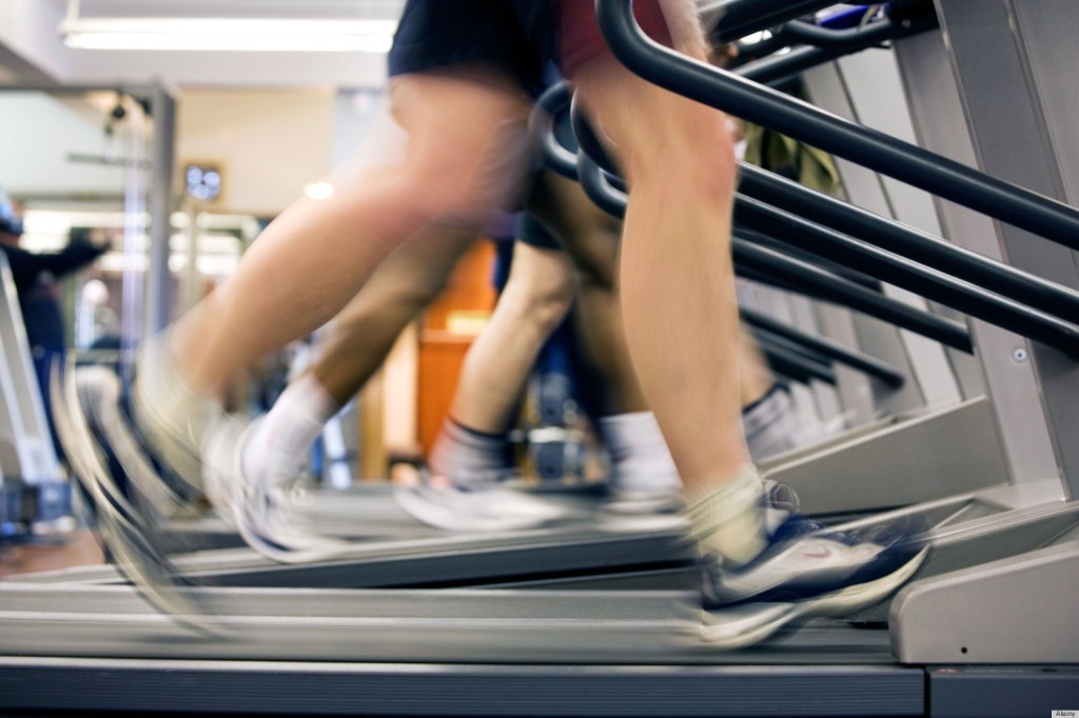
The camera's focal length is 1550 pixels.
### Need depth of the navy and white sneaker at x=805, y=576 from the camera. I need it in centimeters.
174.0cm.

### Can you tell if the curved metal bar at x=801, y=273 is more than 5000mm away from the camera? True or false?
False.

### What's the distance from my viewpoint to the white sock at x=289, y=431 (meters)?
2.179m.

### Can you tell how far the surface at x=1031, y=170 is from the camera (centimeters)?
193.0cm.

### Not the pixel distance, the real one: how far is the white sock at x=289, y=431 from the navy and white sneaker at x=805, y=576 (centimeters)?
79.8cm.

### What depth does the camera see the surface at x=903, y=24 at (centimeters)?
222.6cm.

